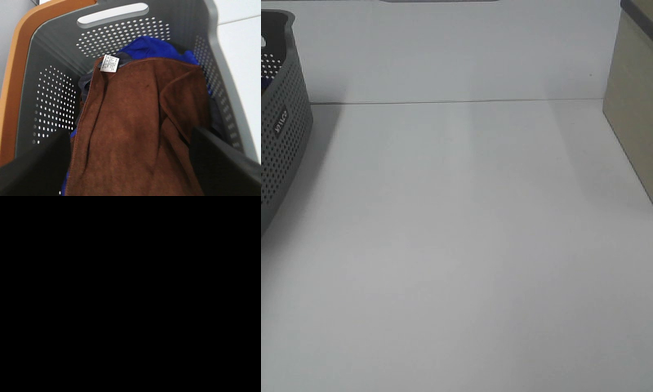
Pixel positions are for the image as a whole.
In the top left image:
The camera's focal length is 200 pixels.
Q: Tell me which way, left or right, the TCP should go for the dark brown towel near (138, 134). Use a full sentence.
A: The side of the gripper that the dark brown towel near (138, 134) is on is the right.
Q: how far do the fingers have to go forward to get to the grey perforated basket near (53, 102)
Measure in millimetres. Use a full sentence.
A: Projected onto the approach axis, the distance from the fingertips to the grey perforated basket near (53, 102) comes to 202 mm.
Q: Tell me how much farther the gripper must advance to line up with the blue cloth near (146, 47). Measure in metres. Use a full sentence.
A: Only counting the approach direction, the blue cloth near (146, 47) is forward of the fingertip plane by 0.274 m.
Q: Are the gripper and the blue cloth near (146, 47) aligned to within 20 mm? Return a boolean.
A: False
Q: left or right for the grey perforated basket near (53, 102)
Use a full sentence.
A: To bring the tool in line with the grey perforated basket near (53, 102), nudge it left.
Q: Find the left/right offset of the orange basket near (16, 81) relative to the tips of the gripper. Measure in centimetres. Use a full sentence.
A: The left/right gap between the gripper fingers and the orange basket near (16, 81) measures 14.6 cm to the left.
